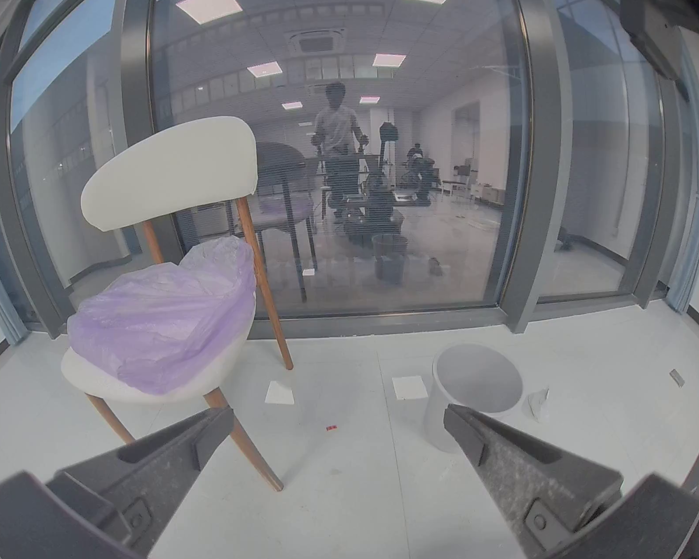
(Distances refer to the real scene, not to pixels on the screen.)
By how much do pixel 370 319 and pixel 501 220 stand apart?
0.715 metres

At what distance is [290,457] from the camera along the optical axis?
494 millimetres

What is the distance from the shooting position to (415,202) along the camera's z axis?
0.855 metres

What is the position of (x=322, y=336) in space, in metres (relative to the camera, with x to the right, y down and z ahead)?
(-0.114, 0.239, 0.932)

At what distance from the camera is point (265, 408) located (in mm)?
625

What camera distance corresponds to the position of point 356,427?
1.886ft

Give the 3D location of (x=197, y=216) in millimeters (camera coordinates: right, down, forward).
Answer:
(-613, -267, 803)

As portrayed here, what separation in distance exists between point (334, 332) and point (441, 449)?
58.6 cm

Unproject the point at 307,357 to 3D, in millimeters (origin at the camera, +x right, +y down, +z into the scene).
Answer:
(-156, 295, 817)

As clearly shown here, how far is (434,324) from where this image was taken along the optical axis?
37.57 inches

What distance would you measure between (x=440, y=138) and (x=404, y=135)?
14.0 cm

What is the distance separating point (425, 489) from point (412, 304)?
74.5 centimetres

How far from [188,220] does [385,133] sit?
830 mm

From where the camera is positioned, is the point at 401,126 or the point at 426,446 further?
the point at 401,126

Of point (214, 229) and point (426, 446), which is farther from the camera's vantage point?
point (214, 229)

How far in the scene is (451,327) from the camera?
957mm

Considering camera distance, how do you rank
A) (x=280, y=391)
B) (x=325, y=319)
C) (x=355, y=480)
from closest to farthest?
(x=355, y=480), (x=280, y=391), (x=325, y=319)

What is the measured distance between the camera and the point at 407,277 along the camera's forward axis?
38.94 inches

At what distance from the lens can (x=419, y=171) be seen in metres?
0.804

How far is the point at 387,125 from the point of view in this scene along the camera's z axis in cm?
73.1

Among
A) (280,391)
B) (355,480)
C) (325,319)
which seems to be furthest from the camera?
(325,319)

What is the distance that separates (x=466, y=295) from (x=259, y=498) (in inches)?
43.75
